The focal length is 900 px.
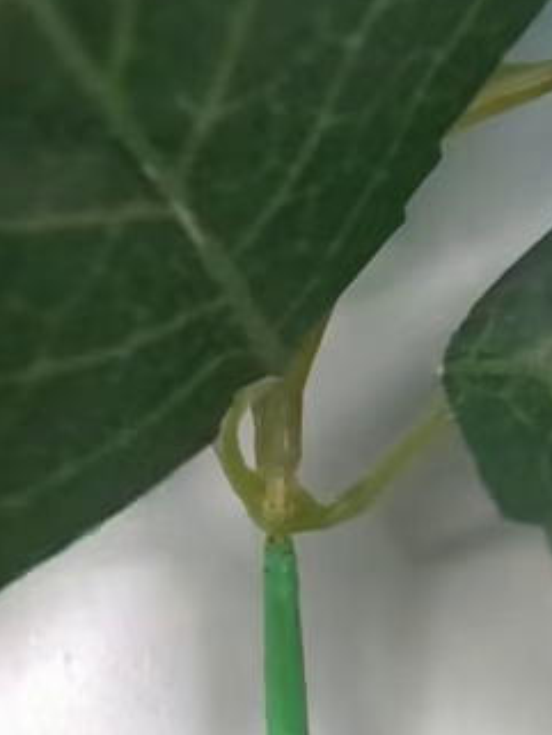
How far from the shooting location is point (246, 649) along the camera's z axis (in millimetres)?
94

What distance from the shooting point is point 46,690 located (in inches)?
3.75

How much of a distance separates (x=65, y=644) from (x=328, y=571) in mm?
30

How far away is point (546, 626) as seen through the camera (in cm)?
9.1

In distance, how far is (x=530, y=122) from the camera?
9.4cm

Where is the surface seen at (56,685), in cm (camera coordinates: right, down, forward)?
(-2.4, 3.5, 9.5)

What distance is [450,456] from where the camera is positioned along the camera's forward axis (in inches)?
3.73

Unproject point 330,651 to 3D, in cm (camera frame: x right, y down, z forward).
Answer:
(0.6, 3.0, 9.3)

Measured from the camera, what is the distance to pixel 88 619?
96 millimetres

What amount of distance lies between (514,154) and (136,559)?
0.057 metres

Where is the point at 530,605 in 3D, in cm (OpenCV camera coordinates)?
(2.7, 2.5, 9.2)

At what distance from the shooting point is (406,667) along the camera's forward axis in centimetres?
9.2

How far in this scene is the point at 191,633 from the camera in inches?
3.72

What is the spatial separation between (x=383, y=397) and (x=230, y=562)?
24 mm

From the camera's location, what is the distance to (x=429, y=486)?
93 mm
